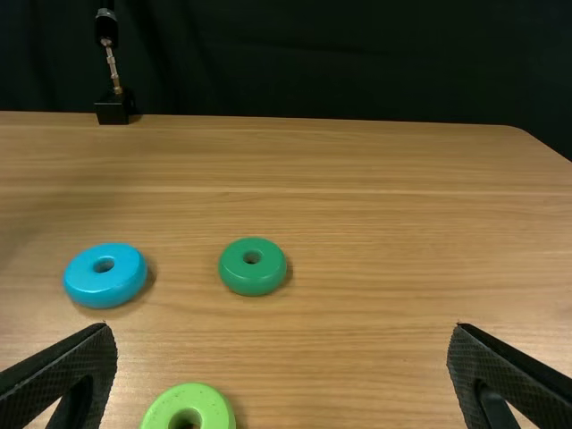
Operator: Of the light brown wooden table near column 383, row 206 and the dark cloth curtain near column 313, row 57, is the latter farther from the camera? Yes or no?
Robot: yes
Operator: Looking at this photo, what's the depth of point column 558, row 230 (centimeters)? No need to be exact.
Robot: 38
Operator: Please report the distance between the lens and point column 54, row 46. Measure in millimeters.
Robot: 617
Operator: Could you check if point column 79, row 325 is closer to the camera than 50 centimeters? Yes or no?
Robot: yes
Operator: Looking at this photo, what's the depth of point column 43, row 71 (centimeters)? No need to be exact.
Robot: 64
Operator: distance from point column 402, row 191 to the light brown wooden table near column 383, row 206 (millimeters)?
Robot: 48
